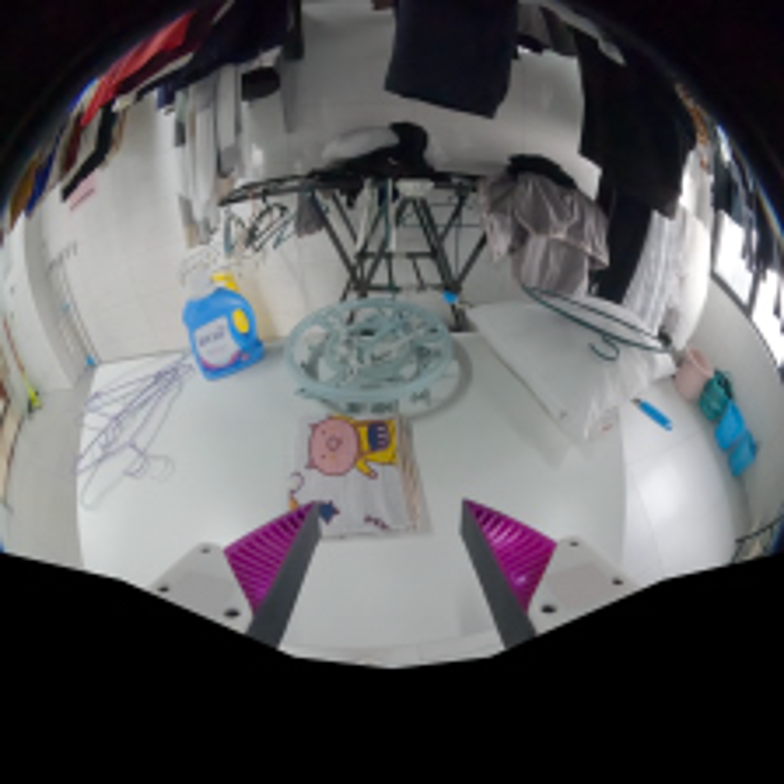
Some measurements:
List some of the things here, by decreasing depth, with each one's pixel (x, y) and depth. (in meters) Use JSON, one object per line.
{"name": "black metal drying rack", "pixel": [358, 267], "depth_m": 1.312}
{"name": "gray garment", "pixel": [309, 218], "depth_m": 1.090}
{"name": "black pants", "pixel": [614, 271], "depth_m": 1.032}
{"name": "gray garment", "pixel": [551, 236], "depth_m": 0.877}
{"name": "white pillow", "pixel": [369, 138], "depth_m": 0.877}
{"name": "blue detergent bottle", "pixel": [218, 320], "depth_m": 0.512}
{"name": "white pillow", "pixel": [551, 355], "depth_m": 0.484}
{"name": "folded cartoon pig shirt", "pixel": [358, 474], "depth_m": 0.430}

